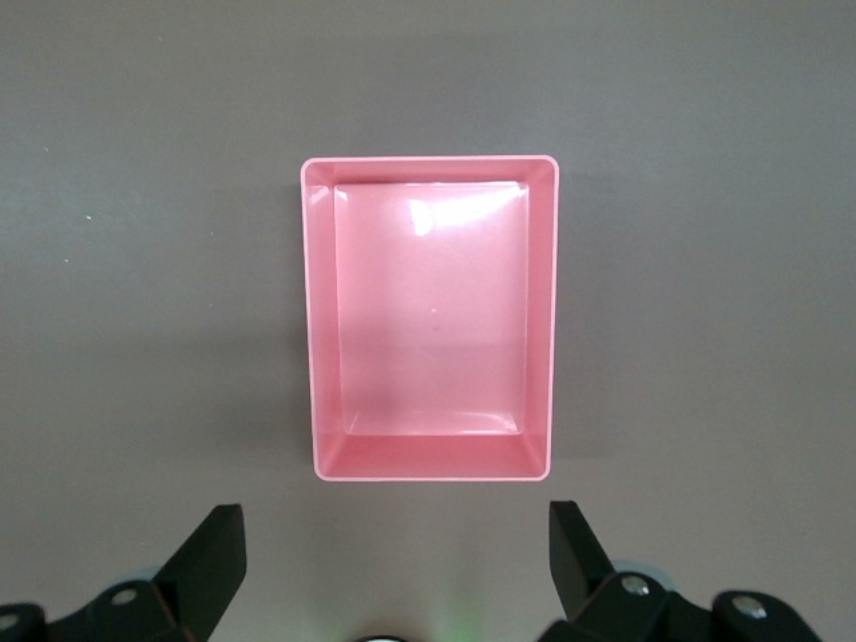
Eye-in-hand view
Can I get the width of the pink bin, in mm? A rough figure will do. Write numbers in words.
two hundred forty-five millimetres

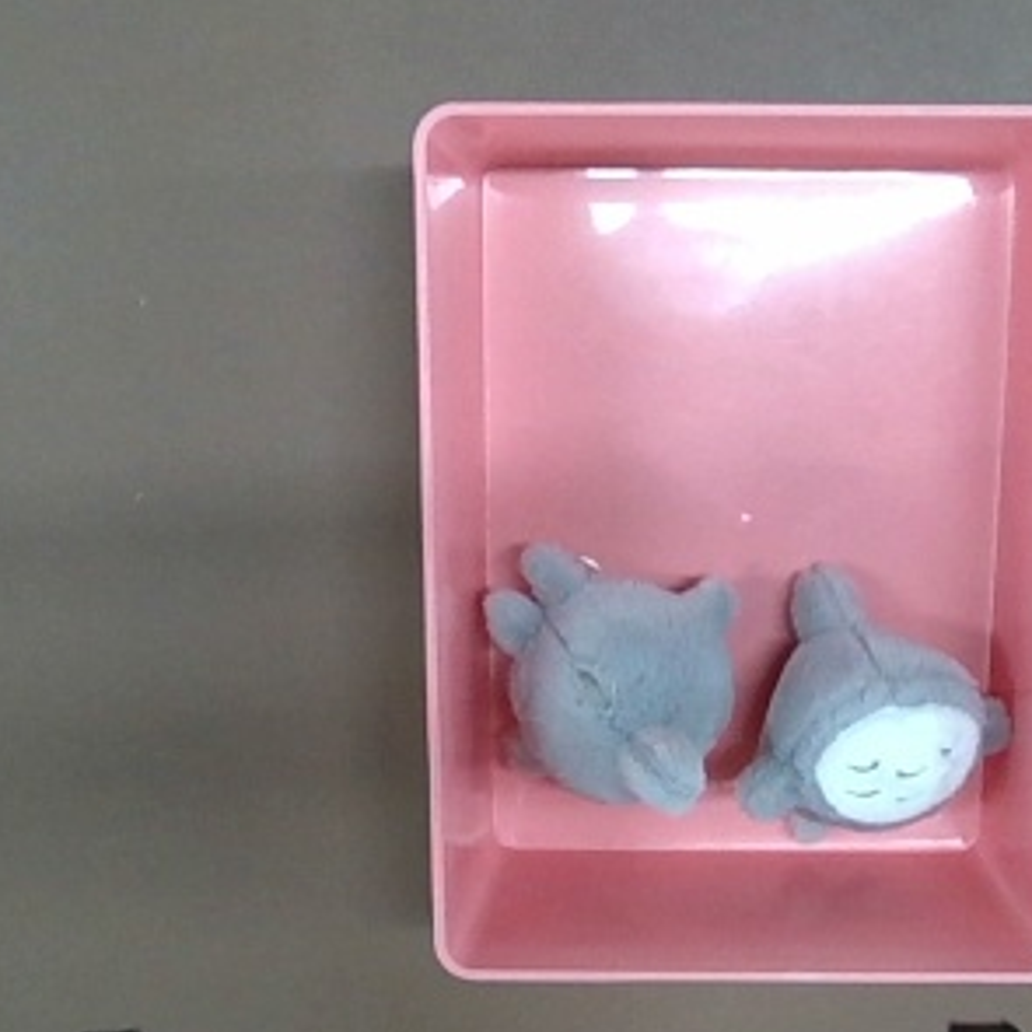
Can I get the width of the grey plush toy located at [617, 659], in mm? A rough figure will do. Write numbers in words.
eighty-seven millimetres

